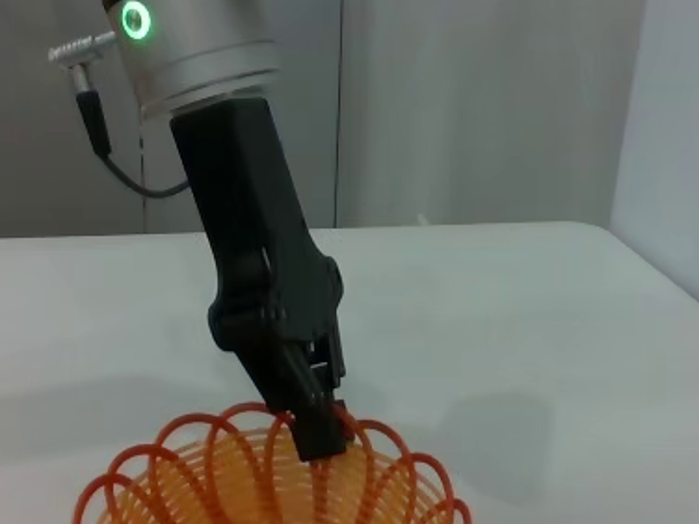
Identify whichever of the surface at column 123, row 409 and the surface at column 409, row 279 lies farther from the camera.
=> The surface at column 409, row 279.
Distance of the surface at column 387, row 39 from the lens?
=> 1.810 meters.
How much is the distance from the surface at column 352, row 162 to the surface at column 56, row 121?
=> 0.508 meters.
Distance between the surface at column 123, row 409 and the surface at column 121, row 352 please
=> 0.065 meters.
